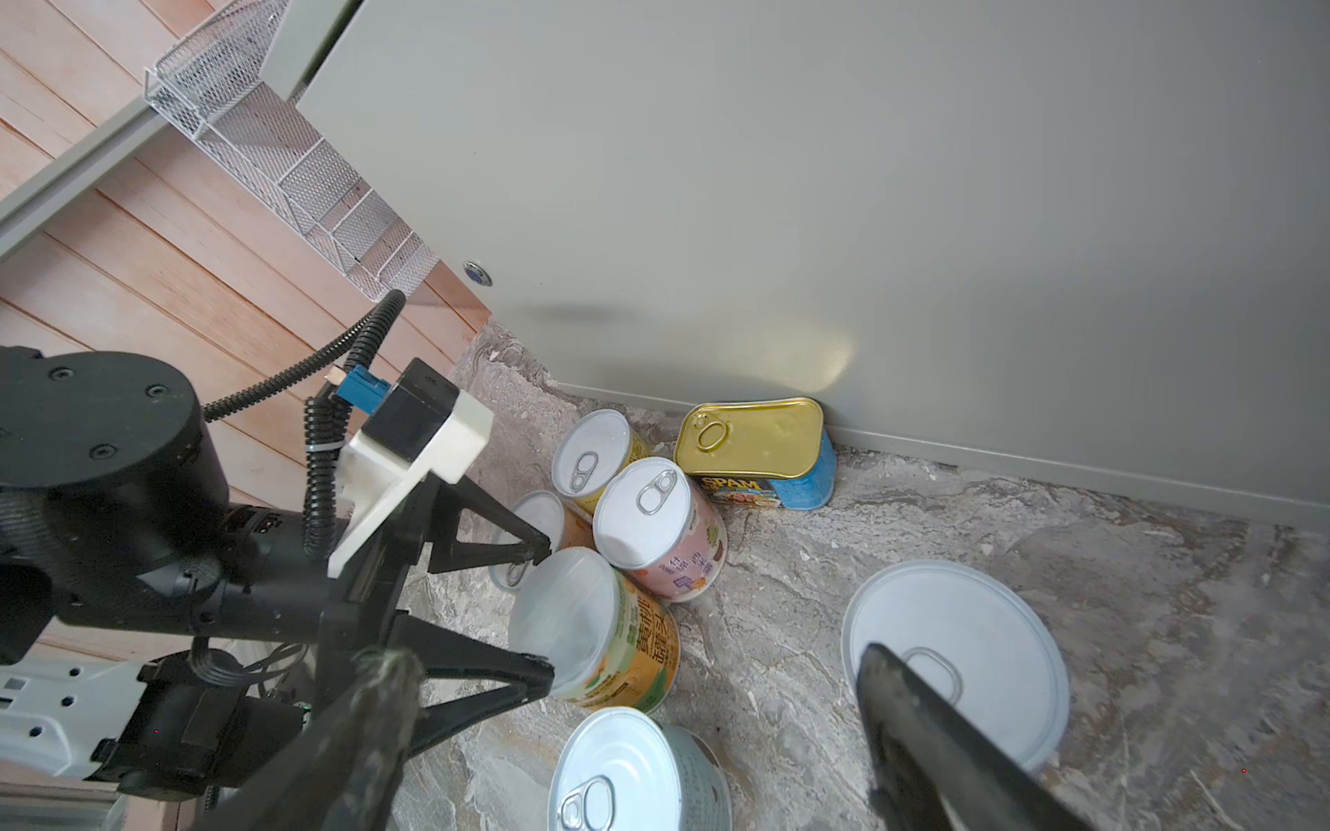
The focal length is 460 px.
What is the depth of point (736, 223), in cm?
21.6
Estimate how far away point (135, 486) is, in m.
0.15
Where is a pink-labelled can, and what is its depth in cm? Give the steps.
Location: (658, 526)
Edge pixels: (610, 481), (713, 583)
Span in the image = sqrt((713 - 610)^2 + (583 - 481)^2) = 145 px
Actual span: about 9.5 cm
Distance = focal length * actual span / span in the image = 460 * 9.5 / 145 = 30.1 cm
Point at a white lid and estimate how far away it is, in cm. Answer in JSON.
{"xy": [935, 610], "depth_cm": 19.5}
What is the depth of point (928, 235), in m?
0.17
